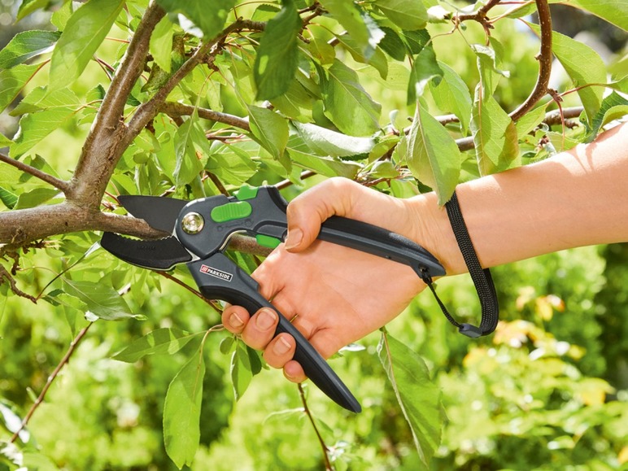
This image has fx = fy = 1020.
Looking through the camera, the strap loop located at (475, 274) is about 61.0cm away.
In the depth comparison of the thin twig located at (50, 381) and the black handle located at (276, 228), the closer one is the black handle.
In camera coordinates, the surface at (143, 171) has a depth of 64.0cm.
The pruning shears located at (268, 229) lie at roughly 60.3cm from the camera.
Along the camera's viewing axis, the brown branch located at (180, 73) is 55.1cm out.
The depth at the surface at (180, 217) is 59.1cm.
The surface at (91, 153) lies at roughly 55.2cm from the camera.
